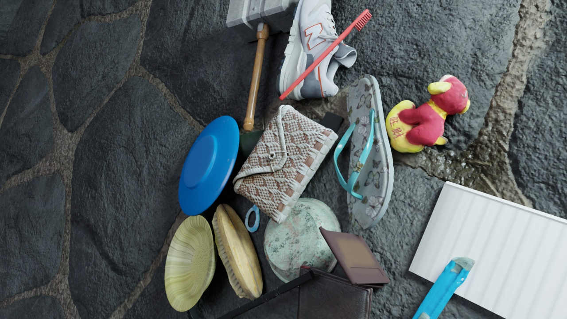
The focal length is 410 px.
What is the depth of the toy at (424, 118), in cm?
61.8
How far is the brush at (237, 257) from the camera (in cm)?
75.6
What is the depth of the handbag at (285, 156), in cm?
70.5
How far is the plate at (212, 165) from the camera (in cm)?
85.1
